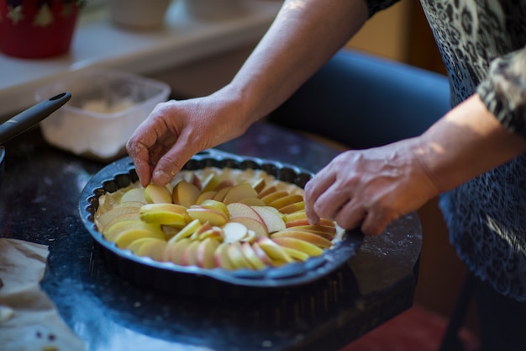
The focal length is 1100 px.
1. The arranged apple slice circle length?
Roughly 264 millimeters at its longest.
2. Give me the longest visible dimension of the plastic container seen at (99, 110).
My estimate is 181 millimeters.
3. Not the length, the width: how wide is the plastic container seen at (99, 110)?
125 millimeters or so.
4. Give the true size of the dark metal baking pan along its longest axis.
270 millimeters, roughly.
